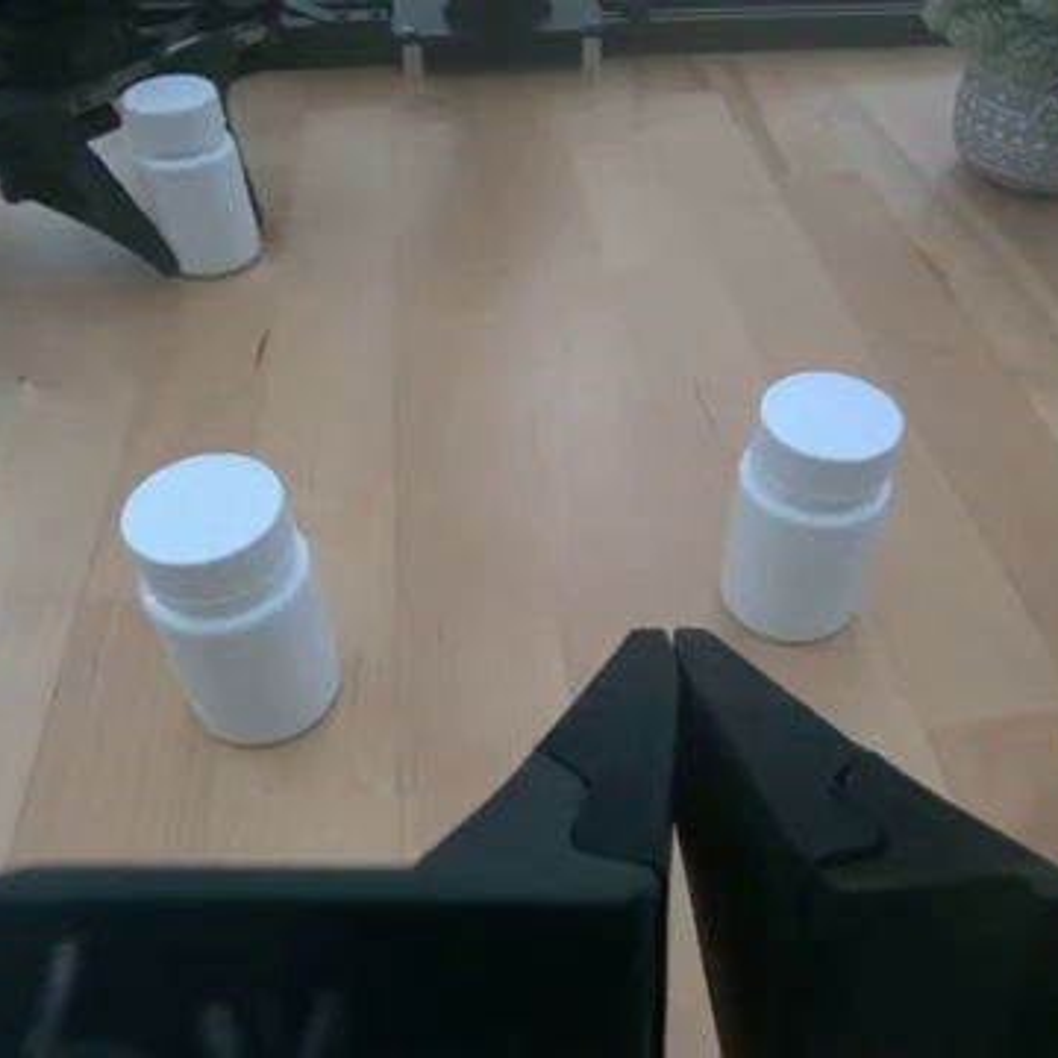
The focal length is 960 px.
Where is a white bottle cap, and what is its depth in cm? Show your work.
Location: (171, 104)
Endpoints: (130, 131), (219, 101)
Size in the image = √((219 - 130)² + (131 - 101)²) = 94 px
True size ≈ 3.6 cm
Distance = focal length · true size / size in the image = 960 · 3.6 / 94 = 36.8 cm
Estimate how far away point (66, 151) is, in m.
0.371
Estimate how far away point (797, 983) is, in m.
0.064
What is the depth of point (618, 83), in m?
0.565
